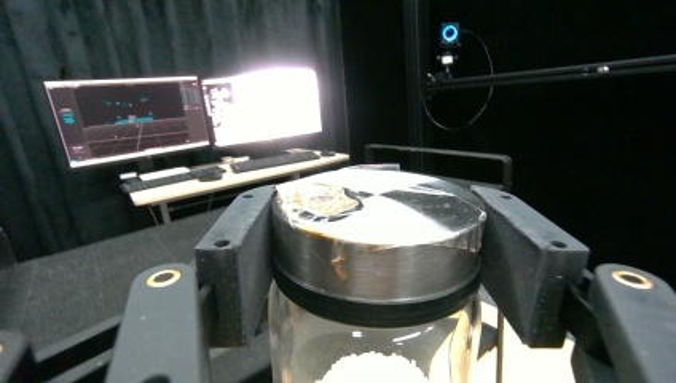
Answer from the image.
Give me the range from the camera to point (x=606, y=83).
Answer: 1.01 meters
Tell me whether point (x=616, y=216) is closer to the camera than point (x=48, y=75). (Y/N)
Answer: Y
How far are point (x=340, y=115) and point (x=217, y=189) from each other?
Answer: 1.26 meters
